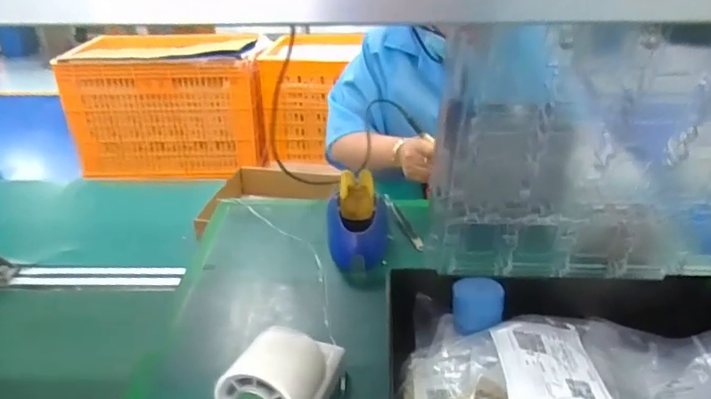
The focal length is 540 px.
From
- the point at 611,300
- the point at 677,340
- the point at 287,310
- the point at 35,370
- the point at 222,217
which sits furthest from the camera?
the point at 35,370

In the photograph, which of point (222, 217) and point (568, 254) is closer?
point (568, 254)

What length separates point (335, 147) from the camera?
109.5 cm

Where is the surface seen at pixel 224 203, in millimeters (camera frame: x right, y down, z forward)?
(-180, 5, 742)

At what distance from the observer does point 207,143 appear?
1.862 m

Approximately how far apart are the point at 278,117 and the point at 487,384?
154.0 cm

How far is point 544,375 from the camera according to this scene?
1.163ft

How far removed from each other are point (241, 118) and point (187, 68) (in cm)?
23.3

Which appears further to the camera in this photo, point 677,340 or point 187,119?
point 187,119

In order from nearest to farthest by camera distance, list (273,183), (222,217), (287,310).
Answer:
(287,310) < (222,217) < (273,183)

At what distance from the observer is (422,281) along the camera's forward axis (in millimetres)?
442

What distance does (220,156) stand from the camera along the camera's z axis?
1.886m

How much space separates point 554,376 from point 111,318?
749 mm

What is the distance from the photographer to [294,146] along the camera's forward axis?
1.858 meters

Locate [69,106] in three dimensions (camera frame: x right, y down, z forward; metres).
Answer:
(-0.906, -0.294, 1.718)

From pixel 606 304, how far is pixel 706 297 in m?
0.077

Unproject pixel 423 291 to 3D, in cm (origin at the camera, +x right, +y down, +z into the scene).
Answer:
(5.5, 7.5, 43.9)

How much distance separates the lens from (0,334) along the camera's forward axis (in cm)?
80.5

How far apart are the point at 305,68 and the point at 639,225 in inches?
56.87

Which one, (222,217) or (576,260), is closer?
(576,260)

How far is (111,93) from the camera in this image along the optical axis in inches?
68.00

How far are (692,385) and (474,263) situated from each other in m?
0.164

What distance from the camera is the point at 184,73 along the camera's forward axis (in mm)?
1735
